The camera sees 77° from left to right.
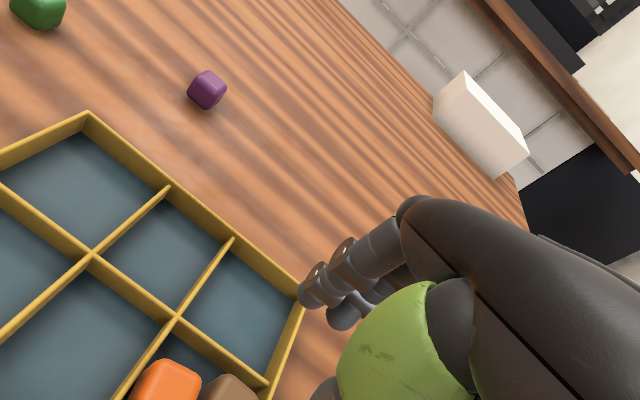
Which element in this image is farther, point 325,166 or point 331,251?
point 325,166

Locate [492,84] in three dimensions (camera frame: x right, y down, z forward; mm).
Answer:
(501, -335, 1168)

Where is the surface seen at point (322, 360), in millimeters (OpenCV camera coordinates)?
(2, 115, 288)

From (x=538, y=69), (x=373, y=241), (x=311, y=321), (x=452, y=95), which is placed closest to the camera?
(x=373, y=241)

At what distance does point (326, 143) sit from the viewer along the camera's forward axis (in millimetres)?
484

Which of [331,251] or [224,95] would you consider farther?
[224,95]

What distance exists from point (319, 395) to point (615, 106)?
8.561ft

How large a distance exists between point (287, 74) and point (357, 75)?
0.713 ft

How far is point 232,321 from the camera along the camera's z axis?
252 mm

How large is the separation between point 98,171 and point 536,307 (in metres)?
0.257

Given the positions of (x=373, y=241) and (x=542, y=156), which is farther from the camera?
(x=542, y=156)

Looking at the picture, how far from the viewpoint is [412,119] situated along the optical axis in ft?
2.508

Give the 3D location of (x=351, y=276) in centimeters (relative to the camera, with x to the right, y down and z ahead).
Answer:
(1.3, 3.1, 16.1)

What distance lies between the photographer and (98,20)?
345 mm

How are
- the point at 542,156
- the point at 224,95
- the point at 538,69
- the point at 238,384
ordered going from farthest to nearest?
1. the point at 542,156
2. the point at 538,69
3. the point at 224,95
4. the point at 238,384

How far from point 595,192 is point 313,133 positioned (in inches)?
49.62

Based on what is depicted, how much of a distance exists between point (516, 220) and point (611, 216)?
2.607 feet

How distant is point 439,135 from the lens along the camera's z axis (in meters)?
0.821

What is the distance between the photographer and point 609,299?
65 millimetres

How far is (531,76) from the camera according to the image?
1.132 metres

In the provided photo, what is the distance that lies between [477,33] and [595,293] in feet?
3.971

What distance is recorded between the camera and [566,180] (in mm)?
1338

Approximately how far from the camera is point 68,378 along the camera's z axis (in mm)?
181
